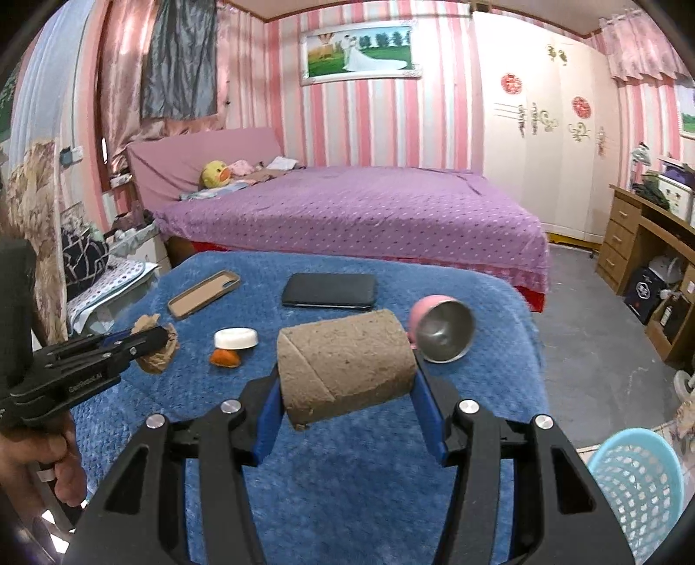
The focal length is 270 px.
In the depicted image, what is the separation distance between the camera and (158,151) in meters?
1.344

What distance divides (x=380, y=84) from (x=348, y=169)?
3.752ft

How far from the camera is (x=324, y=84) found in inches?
92.85

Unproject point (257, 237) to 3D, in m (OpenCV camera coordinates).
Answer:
(-0.420, -0.221, 1.182)

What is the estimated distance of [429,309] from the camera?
0.954 feet

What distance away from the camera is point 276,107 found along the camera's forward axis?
2.610m

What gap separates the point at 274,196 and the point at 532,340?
1.301m

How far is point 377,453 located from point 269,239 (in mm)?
1091

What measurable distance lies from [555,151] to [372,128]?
1881 millimetres

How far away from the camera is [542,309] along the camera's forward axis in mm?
928

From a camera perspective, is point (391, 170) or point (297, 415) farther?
point (391, 170)

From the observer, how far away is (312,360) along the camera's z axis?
104 mm

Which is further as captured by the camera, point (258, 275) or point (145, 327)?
point (258, 275)

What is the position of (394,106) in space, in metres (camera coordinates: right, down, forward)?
(0.485, -1.888, 2.338)

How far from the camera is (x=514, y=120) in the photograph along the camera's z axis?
1.604 m

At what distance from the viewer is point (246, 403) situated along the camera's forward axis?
78 mm

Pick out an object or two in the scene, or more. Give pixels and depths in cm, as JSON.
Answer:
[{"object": "pink cup", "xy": [443, 328], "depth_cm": 32.8}]

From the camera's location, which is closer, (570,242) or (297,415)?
(297,415)
